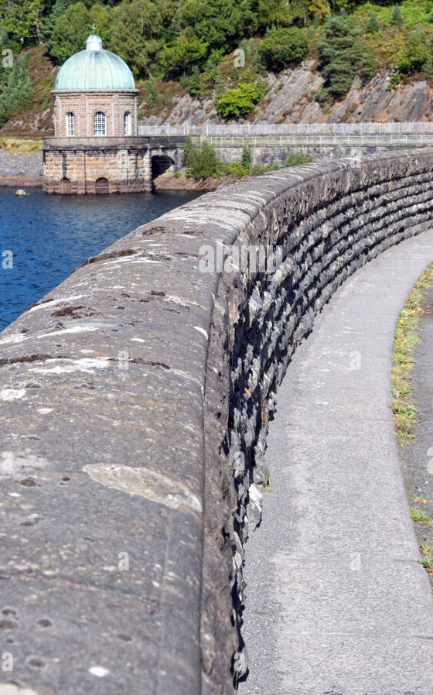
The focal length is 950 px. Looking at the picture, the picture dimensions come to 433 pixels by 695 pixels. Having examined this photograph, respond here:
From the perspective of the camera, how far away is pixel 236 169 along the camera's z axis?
75.6 meters

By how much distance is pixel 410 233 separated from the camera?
19152 millimetres

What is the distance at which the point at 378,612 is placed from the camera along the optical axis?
510 cm

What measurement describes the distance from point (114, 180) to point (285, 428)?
72.8 m

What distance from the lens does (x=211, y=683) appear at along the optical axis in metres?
2.59

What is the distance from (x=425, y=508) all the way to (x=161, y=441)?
378cm

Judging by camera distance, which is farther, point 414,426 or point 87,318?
point 414,426

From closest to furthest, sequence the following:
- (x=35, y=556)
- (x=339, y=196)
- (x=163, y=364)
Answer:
1. (x=35, y=556)
2. (x=163, y=364)
3. (x=339, y=196)

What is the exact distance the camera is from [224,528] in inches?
141

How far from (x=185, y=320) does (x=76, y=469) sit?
2027 mm

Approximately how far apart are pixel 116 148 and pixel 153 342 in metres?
76.0

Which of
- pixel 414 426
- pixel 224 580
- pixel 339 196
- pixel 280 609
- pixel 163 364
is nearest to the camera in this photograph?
pixel 224 580

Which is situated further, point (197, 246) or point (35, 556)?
point (197, 246)

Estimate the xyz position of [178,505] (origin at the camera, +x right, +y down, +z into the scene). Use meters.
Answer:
(-0.12, 0.50, 3.07)

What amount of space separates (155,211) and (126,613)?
64.3m

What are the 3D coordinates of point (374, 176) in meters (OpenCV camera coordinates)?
(2.61, -2.81, 15.48)

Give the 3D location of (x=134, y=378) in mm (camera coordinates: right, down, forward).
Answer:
(-347, 131, 4023)

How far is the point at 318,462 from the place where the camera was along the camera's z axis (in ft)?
23.8

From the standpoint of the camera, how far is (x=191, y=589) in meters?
2.72

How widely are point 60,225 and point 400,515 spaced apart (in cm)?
5502

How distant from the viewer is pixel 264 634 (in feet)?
16.1

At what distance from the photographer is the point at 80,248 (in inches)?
1924

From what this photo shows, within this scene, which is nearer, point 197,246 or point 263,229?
point 197,246
